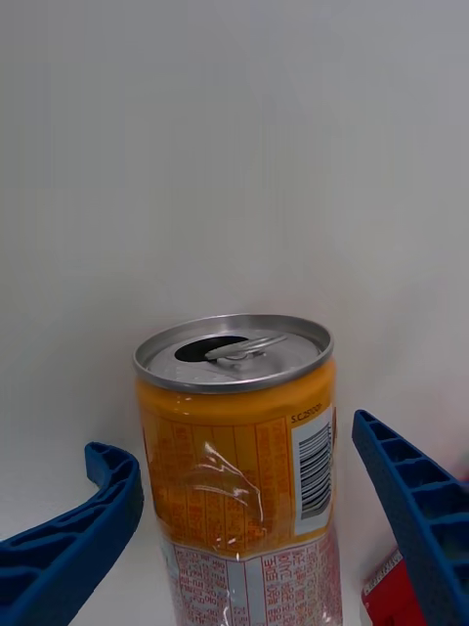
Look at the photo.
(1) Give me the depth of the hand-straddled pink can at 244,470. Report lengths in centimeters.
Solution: 8.3 cm.
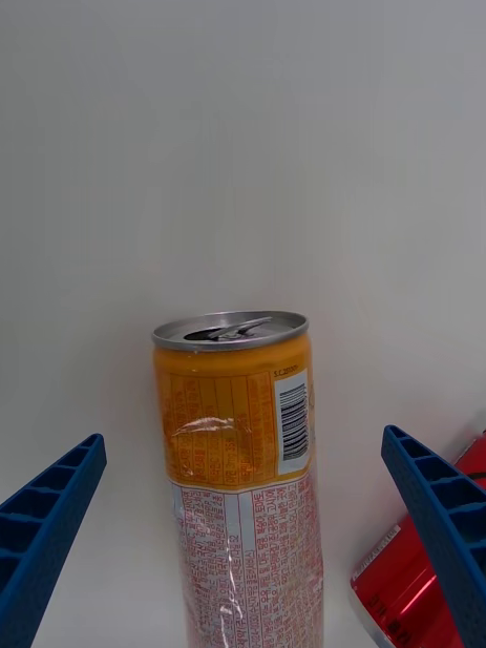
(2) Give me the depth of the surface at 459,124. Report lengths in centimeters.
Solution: 18.1 cm.
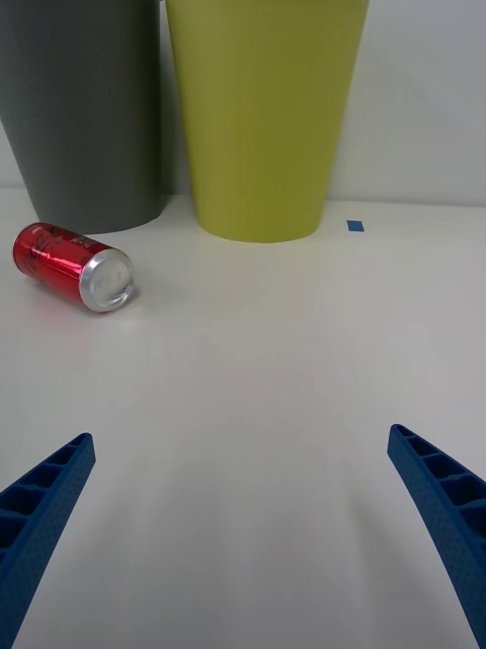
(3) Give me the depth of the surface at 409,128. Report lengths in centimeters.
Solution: 52.6 cm.
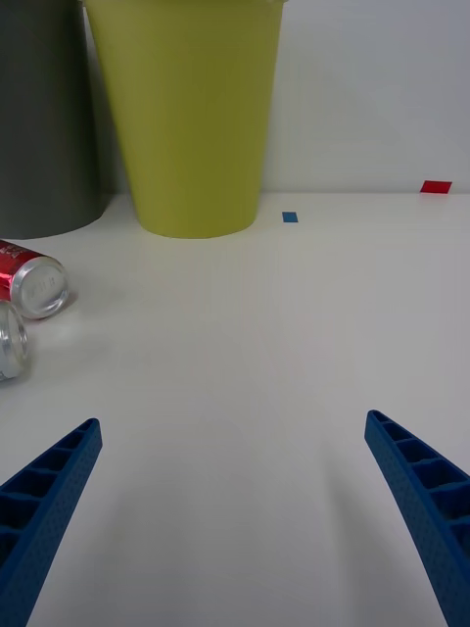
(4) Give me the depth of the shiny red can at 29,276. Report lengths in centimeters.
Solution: 29.4 cm.
